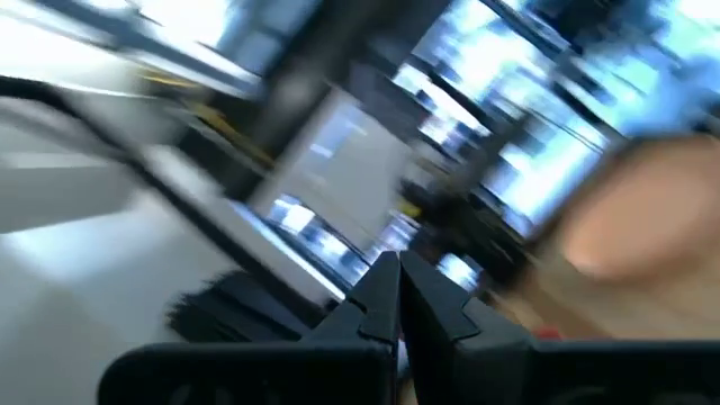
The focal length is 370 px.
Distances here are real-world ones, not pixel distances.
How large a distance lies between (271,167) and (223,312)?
2061mm

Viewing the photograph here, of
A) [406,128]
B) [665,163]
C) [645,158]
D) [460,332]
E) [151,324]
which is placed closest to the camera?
[460,332]

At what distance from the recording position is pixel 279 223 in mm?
4101

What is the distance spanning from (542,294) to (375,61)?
3.557 meters

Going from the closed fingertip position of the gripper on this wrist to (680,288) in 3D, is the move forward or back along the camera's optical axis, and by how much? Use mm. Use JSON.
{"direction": "forward", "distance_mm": 312}

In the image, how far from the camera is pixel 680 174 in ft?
1.836

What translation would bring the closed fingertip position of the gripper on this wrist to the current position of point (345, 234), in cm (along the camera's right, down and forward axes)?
(-22.4, 29.8, 384.0)

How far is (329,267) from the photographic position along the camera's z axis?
3.999m

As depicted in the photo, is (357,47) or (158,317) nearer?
(158,317)

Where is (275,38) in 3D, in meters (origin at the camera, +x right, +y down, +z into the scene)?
(-0.970, -1.775, 3.894)

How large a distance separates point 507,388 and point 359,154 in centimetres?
387.3

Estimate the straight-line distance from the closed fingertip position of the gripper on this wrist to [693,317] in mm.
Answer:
445

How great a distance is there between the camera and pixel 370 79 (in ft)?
12.491

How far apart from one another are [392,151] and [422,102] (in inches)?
22.39

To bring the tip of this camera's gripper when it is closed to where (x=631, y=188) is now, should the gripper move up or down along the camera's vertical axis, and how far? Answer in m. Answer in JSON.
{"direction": "up", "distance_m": 0.048}

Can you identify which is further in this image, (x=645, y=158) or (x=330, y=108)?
(x=330, y=108)

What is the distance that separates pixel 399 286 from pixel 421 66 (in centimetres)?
389.9

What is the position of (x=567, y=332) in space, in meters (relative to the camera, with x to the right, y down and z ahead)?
(0.290, 0.183, 0.523)

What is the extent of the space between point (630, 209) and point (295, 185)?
365.6 cm

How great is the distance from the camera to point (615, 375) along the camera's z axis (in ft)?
0.116

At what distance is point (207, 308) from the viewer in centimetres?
229.6

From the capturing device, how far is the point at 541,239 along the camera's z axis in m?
0.760

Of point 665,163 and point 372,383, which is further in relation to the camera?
point 665,163

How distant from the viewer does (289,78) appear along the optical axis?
3961mm

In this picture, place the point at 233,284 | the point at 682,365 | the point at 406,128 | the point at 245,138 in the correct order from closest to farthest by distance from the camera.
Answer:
1. the point at 682,365
2. the point at 233,284
3. the point at 406,128
4. the point at 245,138

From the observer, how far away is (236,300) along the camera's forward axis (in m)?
2.481

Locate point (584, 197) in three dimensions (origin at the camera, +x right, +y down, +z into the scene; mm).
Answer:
(446, -16, 743)
